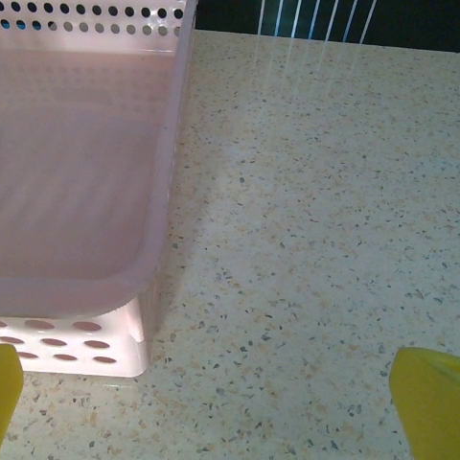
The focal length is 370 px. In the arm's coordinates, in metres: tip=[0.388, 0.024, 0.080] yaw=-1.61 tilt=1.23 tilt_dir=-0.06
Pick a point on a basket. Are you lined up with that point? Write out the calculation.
Basket: pixel (36, 109)
Going straight down, the gripper lands at: (194, 440)
Offset right in the image ≈ -0.129 m
Offset up in the image ≈ 0.223 m
Image right, in the arm's axes = (cos(yaw), sin(yaw)) = (cos(-1.61), sin(-1.61)) = (-0.039, -0.999)
Image up, in the arm's axes = (-sin(yaw), cos(yaw)) = (0.999, -0.039)
Move = offset right * image right + offset up * image up = -0.129 * (-0.039, -0.999) + 0.223 * (0.999, -0.039) = (0.228, 0.120) m
Target = tip + move = (0.388, 0.024) + (0.228, 0.120) = (0.616, 0.144) m
Distance to move = sqrt(0.228^2 + 0.120^2) = 0.258 m
Lined up (within 0.02 m)? 0.258 >= 0.02, so no
